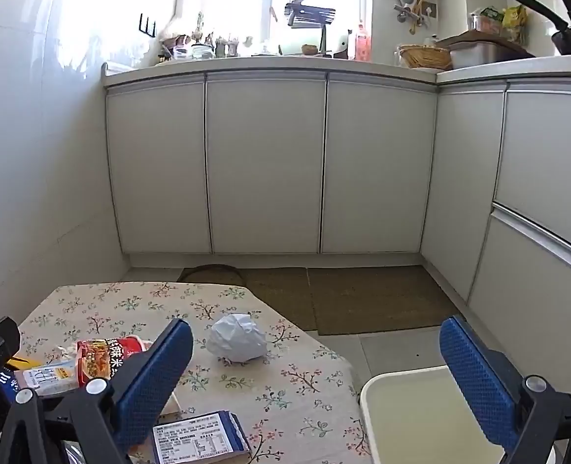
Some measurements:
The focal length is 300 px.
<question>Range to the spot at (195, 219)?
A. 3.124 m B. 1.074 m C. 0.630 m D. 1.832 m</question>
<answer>B</answer>
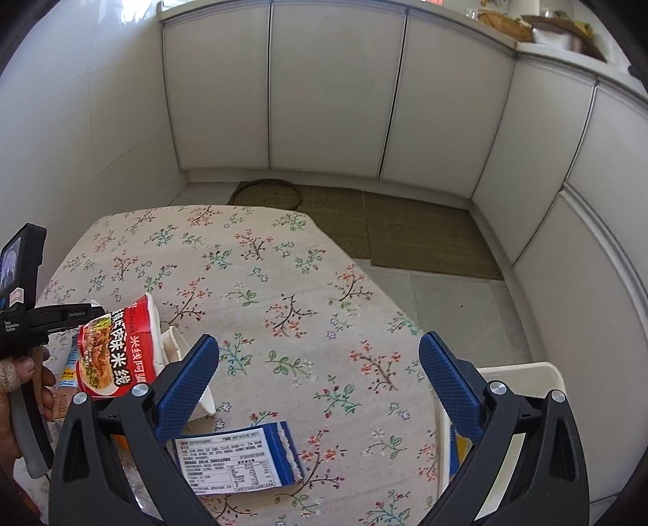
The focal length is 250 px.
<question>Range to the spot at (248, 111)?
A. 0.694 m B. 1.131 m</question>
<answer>A</answer>
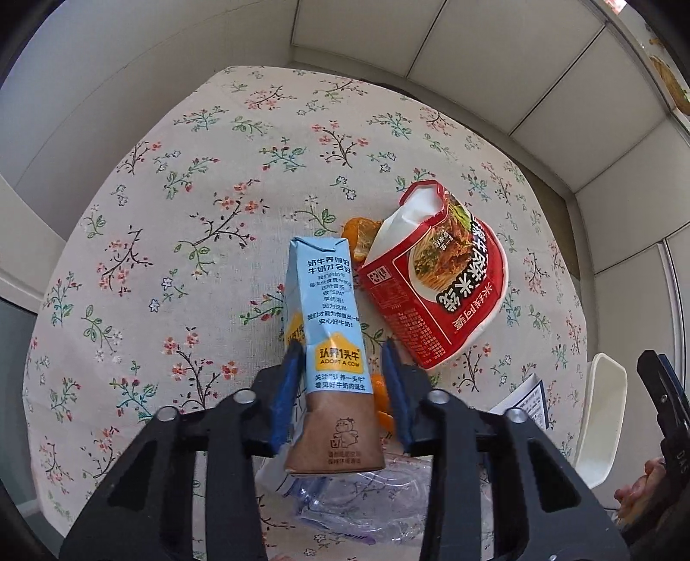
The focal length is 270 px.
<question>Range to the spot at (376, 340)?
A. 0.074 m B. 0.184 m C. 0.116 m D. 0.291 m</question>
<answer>B</answer>
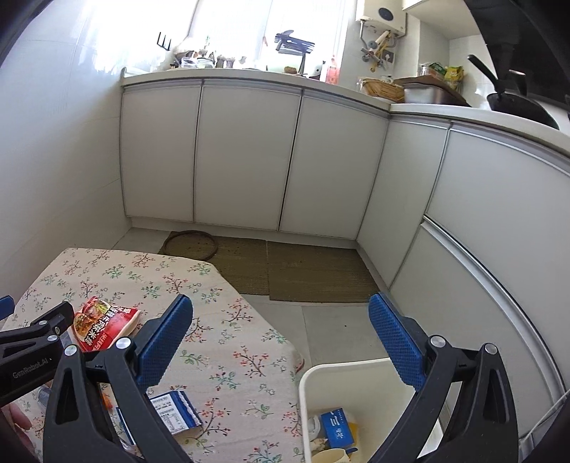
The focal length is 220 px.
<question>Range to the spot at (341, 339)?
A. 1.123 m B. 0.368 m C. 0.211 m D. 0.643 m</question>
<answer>D</answer>
